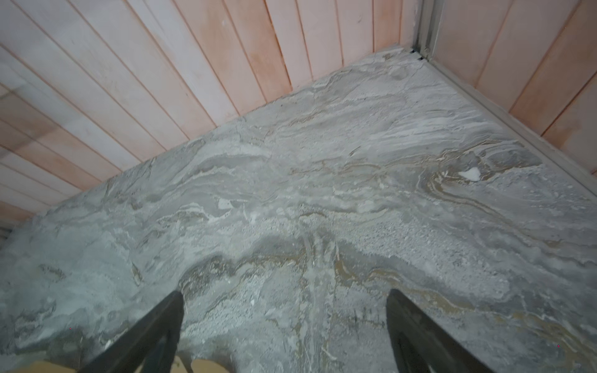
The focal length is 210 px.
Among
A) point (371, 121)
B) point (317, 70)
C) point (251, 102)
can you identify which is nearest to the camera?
point (371, 121)

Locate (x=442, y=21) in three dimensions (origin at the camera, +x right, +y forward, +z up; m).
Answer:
(0.297, 0.388, 0.280)

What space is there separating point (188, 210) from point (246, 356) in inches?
9.74

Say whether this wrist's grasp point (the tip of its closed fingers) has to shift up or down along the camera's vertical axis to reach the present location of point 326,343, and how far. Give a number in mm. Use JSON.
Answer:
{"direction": "down", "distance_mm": 112}

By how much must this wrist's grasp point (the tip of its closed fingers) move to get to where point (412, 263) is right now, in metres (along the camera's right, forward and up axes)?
(0.145, 0.139, -0.035)

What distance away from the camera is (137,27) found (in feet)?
1.164

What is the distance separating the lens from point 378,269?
0.242m

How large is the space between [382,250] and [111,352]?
0.836 feet

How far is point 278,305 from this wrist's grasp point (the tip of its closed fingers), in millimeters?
189

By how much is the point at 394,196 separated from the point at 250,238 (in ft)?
0.699

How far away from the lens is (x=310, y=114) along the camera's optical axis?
0.415 meters

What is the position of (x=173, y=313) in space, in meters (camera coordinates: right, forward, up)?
(-0.045, 0.085, -0.050)

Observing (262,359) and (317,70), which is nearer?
(262,359)

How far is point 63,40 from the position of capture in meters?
0.350

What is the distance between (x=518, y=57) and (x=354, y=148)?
251 mm

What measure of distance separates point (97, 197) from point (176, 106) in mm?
310

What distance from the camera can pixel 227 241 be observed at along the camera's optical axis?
1.083 ft

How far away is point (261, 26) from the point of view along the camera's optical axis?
38.3 centimetres

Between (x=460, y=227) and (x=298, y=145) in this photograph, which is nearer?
(x=460, y=227)

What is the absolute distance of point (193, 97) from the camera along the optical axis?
0.453 metres

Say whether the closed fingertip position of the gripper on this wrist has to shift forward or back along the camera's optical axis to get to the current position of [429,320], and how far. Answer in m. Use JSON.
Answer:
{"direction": "back", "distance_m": 0.023}

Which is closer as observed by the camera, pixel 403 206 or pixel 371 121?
pixel 403 206

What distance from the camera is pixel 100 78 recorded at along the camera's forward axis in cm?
39.9

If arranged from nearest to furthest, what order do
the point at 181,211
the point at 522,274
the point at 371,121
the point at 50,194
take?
the point at 522,274 → the point at 371,121 → the point at 181,211 → the point at 50,194

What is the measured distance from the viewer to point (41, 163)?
0.502 m

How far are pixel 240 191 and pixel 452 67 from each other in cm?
46.6

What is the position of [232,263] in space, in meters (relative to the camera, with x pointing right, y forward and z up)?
(-0.075, 0.309, -0.113)
